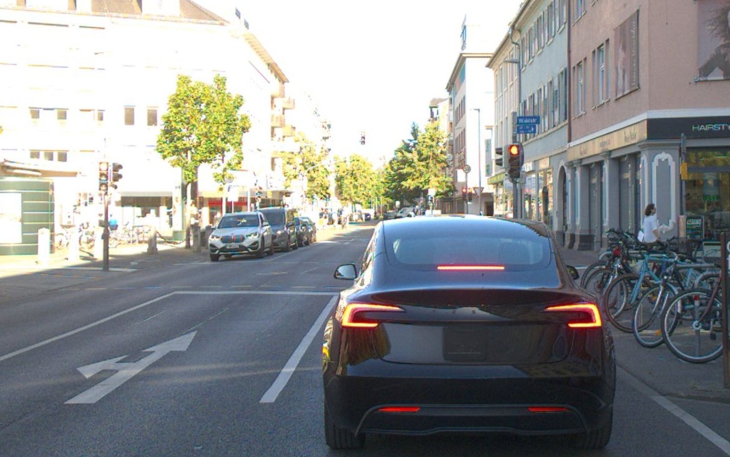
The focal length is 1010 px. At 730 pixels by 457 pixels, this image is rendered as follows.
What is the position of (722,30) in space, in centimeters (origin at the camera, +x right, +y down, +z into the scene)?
(950, -501, 2616)

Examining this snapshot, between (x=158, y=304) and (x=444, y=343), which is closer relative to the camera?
(x=444, y=343)

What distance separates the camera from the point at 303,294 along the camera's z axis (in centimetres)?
1793

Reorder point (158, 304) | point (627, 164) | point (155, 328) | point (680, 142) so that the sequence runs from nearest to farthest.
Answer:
point (155, 328)
point (158, 304)
point (680, 142)
point (627, 164)

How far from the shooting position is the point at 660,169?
87.6 ft

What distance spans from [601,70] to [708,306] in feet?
82.0

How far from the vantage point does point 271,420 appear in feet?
24.5

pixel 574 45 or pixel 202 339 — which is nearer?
pixel 202 339

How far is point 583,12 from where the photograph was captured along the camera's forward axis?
119ft

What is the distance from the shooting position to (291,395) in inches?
333

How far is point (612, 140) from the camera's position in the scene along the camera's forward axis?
31.4m

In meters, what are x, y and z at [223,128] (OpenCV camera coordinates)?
(-6.27, -4.23, 45.21)

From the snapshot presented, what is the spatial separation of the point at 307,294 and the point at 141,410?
1034 centimetres

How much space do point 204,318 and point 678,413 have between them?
877 cm

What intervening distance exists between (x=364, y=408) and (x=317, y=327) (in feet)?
24.4

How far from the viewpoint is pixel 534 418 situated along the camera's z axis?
564 cm

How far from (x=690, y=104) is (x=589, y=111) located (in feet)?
29.3

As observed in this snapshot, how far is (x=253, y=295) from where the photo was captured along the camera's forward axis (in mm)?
18223

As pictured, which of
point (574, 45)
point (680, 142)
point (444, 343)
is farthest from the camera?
point (574, 45)

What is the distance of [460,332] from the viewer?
18.9 ft

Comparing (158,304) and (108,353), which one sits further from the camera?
(158,304)

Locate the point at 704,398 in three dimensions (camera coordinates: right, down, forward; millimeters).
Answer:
(2799, 1334, 8179)

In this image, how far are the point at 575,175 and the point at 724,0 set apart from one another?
13.2 meters
